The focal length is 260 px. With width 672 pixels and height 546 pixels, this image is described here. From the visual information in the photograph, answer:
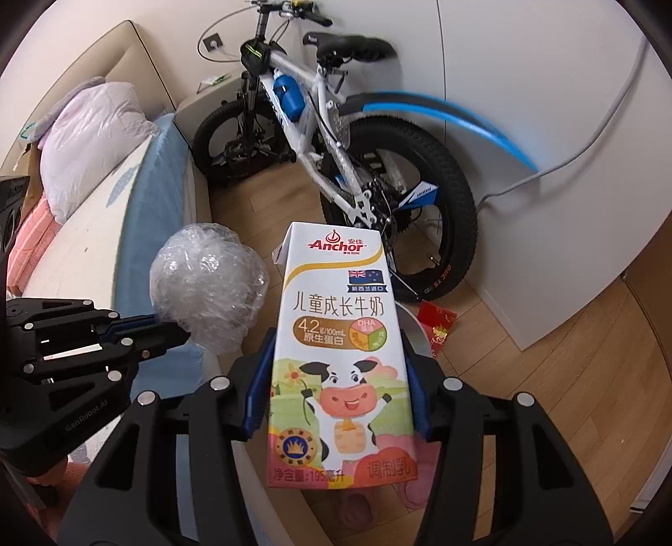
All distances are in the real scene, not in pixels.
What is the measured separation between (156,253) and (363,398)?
44.7cm

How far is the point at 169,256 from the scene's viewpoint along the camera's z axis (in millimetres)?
124

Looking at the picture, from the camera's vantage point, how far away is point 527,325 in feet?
1.48

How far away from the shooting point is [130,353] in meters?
0.10

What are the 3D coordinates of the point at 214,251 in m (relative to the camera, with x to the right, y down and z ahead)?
(-0.064, -0.010, 0.128)

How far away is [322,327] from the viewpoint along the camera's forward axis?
9.6cm

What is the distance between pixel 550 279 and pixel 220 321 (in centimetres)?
48.4

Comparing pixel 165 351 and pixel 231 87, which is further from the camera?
pixel 231 87

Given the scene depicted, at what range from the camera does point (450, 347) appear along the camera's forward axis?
1.879 ft

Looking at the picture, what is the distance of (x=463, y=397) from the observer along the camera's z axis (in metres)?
0.07

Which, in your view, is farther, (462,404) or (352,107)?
(352,107)

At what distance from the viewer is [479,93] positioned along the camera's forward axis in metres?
0.28

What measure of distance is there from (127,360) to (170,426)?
6.0 cm

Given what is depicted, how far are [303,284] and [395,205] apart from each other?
0.40m

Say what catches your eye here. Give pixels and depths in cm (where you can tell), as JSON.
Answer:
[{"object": "pillow", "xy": [92, 139]}, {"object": "red packet", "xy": [437, 319], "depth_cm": 54.8}, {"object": "white Anchor milk carton", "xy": [339, 357], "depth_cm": 8.9}]

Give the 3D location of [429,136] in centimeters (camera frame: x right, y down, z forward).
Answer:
(16.0, -22.6, 37.5)

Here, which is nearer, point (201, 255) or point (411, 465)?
point (411, 465)

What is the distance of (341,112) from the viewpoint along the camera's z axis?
44.1 cm
